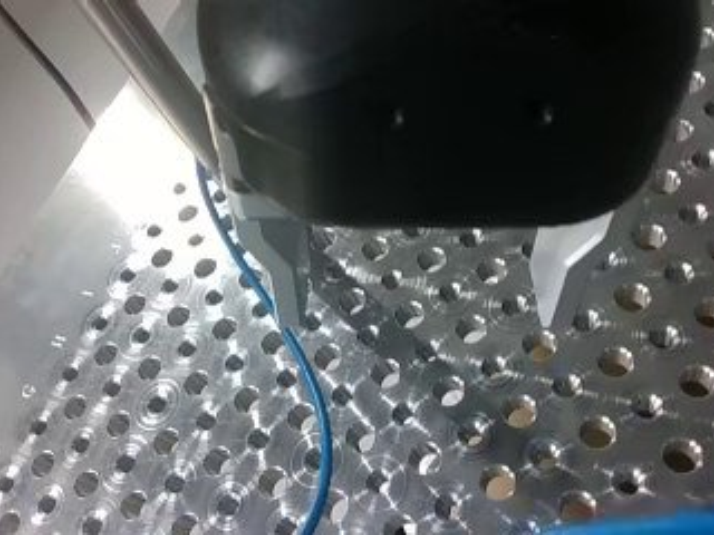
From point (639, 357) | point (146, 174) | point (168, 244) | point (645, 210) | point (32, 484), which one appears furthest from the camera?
point (146, 174)

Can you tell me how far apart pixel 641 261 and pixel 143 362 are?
0.528 ft

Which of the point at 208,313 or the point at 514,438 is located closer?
the point at 514,438

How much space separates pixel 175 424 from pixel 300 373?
4.3cm

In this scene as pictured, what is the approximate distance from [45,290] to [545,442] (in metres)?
0.193

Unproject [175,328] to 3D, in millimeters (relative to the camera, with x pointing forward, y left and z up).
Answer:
(233, 62, -21)

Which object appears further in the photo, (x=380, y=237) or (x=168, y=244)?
(x=168, y=244)

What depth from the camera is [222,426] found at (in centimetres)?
20.8

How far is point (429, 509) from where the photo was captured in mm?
175

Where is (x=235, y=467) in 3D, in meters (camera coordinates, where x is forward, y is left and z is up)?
(0.199, 0.036, -0.059)

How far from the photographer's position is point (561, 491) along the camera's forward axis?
0.167 m

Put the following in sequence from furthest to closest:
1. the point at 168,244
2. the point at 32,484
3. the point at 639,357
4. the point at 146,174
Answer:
the point at 146,174 → the point at 168,244 → the point at 32,484 → the point at 639,357

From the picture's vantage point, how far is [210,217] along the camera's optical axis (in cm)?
25.4

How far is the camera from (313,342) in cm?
21.2

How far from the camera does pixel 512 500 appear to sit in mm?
170

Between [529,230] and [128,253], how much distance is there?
0.489ft

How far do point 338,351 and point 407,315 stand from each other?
2.4 cm

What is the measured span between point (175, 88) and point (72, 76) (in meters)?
0.201

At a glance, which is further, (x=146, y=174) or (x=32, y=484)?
(x=146, y=174)

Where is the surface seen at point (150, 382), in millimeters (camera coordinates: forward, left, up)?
(225, 68, -38)

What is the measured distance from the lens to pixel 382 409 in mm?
193

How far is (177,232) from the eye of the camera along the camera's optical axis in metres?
0.256

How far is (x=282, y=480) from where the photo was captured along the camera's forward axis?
0.632 feet
